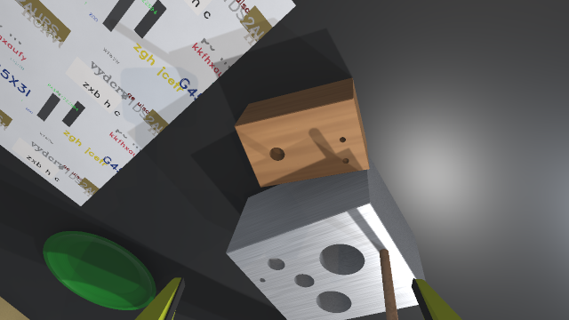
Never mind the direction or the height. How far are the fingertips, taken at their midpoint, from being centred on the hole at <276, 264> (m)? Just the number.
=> 0.10
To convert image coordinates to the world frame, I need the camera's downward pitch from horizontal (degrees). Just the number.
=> 57
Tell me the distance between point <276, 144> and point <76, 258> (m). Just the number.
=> 0.32
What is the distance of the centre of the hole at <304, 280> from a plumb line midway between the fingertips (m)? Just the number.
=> 0.11
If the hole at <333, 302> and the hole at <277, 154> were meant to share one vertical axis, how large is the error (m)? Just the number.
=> 0.12
